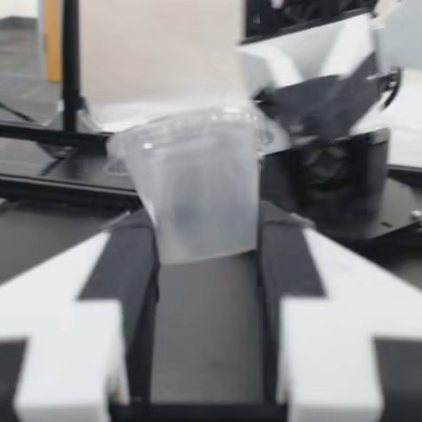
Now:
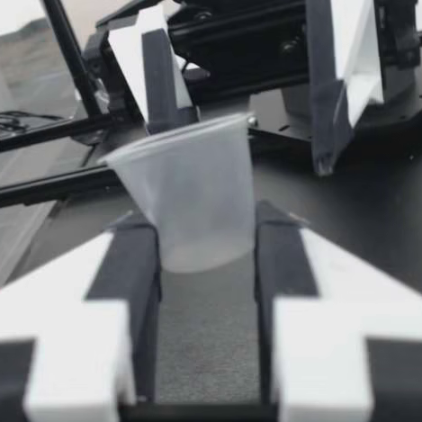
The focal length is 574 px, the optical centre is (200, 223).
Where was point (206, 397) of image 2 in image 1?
out of view
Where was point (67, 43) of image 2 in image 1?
[73, 54]
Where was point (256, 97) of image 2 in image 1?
hidden
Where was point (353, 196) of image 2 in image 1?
hidden
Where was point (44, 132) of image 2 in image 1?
[11, 129]
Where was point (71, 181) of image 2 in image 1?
[29, 186]
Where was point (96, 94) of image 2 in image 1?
[78, 111]
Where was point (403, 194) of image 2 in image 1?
hidden
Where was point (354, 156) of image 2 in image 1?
hidden
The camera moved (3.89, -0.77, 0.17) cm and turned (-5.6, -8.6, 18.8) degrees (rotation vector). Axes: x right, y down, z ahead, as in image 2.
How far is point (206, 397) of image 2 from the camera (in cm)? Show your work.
In image 1: out of view, so can't triangulate
Depth by eye: about 33.0 cm
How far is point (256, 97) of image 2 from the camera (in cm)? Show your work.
In image 1: hidden, so can't triangulate
Depth by eye: about 64.6 cm
